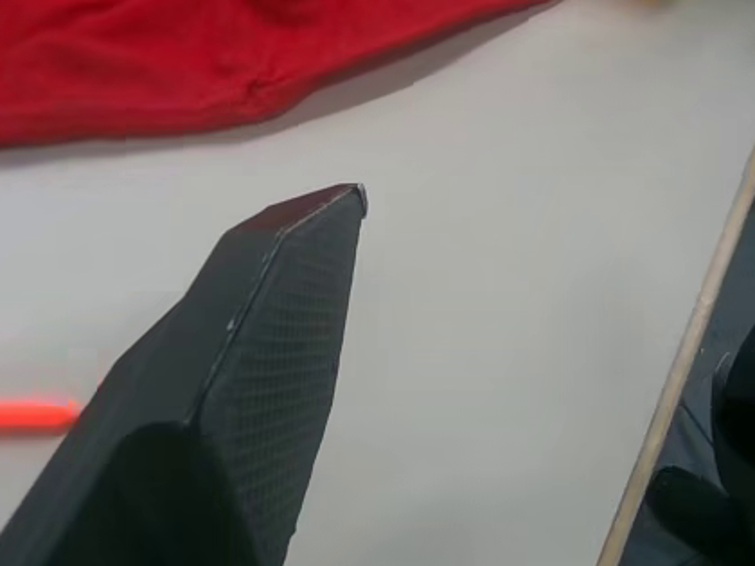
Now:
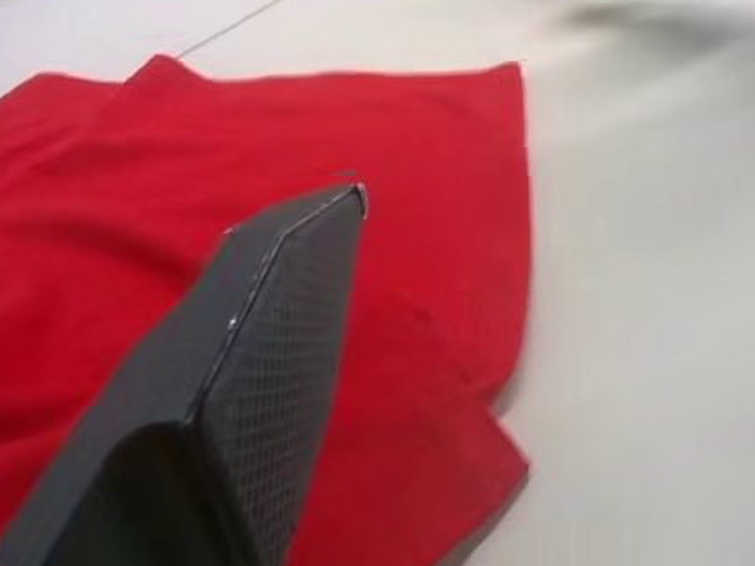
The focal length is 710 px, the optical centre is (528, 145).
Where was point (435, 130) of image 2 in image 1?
out of view
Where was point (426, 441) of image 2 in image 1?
out of view
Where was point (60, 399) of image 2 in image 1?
out of view
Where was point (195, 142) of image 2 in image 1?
out of view
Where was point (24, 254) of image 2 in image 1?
out of view
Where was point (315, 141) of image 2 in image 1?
out of view
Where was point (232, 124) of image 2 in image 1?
out of view
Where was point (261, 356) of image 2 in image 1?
on the gripper
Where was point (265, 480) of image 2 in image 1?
on the gripper
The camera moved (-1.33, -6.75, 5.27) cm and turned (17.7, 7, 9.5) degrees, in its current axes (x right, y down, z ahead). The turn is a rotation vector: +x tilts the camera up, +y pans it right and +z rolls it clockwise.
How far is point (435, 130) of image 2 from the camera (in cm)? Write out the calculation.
Match in image 1: out of view, so can't triangulate
Depth by eye ~ 38.4 cm
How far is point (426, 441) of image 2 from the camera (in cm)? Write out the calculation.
Match in image 1: out of view, so can't triangulate
Depth by eye ~ 20.9 cm
